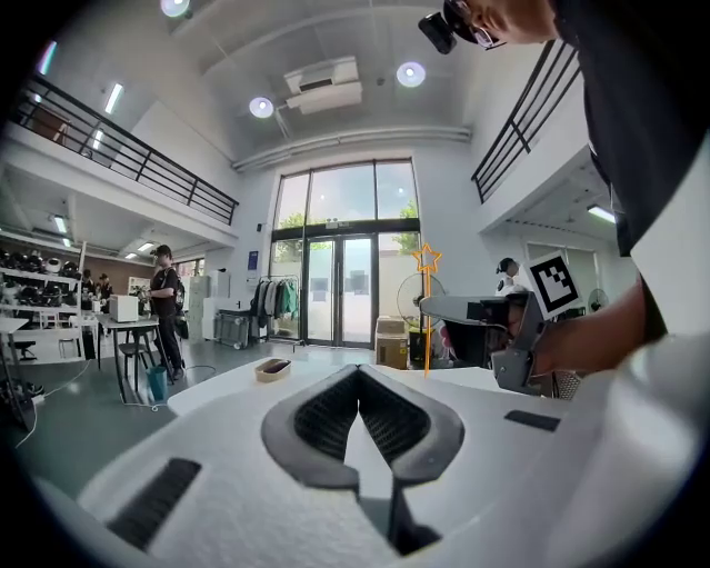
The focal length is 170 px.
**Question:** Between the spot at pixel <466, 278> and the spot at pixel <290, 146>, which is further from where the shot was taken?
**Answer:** The spot at pixel <290, 146> is deeper.

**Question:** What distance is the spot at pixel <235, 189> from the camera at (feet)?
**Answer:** About 13.2 ft.

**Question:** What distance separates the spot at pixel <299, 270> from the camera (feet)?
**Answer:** The depth is 12.9 ft.

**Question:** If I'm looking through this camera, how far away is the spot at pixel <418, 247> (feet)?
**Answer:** 11.6 ft or so.

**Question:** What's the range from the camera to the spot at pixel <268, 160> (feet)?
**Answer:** The camera is 12.5 ft from the spot at pixel <268, 160>.

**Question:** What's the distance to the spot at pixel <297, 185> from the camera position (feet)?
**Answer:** That's 14.0 ft.

